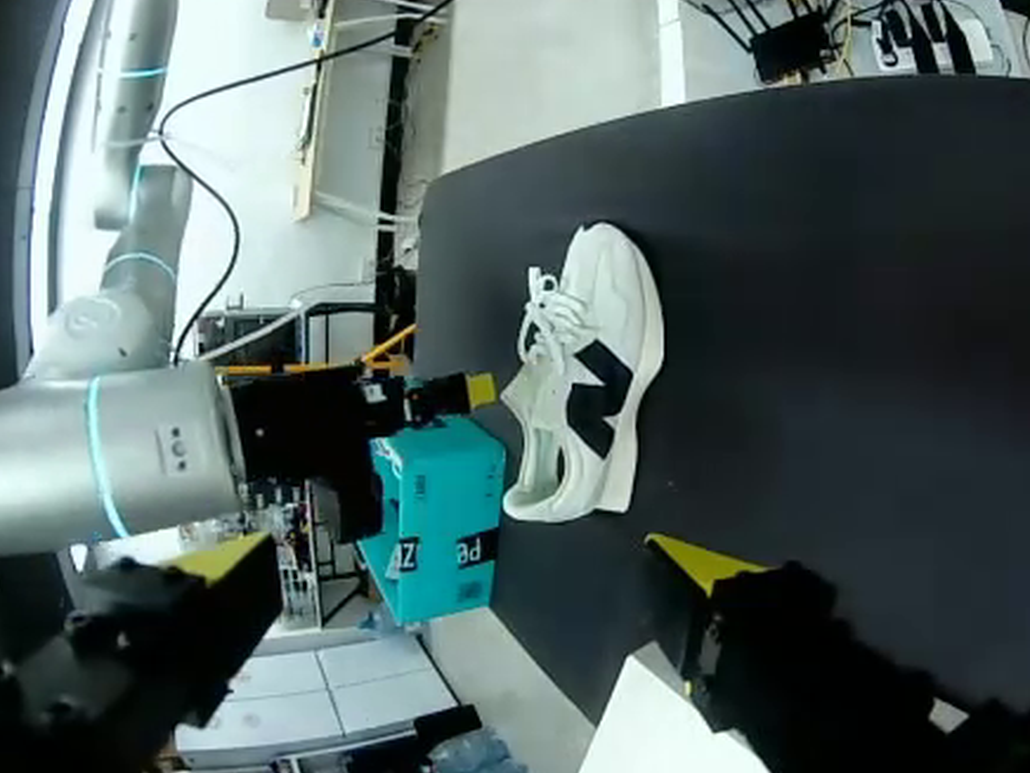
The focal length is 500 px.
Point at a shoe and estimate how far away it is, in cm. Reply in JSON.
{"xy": [591, 332], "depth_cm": 42.8}
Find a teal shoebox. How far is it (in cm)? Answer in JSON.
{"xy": [433, 551], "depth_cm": 67.1}
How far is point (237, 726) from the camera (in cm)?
226.5
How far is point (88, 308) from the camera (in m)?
0.280
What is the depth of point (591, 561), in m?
0.524
